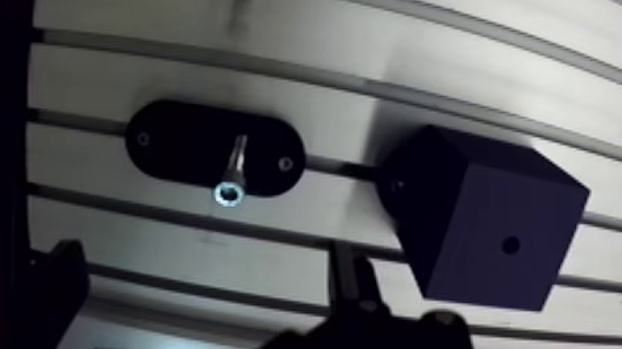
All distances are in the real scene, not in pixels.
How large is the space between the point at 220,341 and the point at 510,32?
27.1cm

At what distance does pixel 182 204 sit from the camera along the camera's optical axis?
0.300m

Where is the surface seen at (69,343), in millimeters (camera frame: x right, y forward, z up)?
(-174, 317, -120)

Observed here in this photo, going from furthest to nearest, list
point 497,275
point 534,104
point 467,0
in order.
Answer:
point 534,104, point 467,0, point 497,275

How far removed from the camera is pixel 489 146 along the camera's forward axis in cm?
26.6

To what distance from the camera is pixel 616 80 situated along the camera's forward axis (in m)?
0.284

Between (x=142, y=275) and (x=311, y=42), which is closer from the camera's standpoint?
(x=311, y=42)

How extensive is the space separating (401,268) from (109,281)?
0.645 feet

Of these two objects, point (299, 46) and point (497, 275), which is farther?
point (299, 46)

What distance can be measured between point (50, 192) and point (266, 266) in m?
0.151

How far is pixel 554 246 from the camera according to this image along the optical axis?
0.239 m

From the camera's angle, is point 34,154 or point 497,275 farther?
point 34,154

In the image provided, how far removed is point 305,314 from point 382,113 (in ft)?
0.469

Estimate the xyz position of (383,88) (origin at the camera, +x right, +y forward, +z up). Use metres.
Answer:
(0.042, 0.290, 0.050)

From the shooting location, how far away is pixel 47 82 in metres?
0.271

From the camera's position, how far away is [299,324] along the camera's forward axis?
33.4 centimetres

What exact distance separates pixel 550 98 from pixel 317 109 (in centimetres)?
14.5

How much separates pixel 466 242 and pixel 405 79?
0.326 feet

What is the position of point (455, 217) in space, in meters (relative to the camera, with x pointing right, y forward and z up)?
(0.069, 0.232, -0.020)

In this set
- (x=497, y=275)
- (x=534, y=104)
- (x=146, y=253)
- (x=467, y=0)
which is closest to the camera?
(x=497, y=275)

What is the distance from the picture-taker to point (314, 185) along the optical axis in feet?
0.982

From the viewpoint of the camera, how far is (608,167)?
30.2 cm

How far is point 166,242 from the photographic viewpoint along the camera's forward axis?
30.8 centimetres
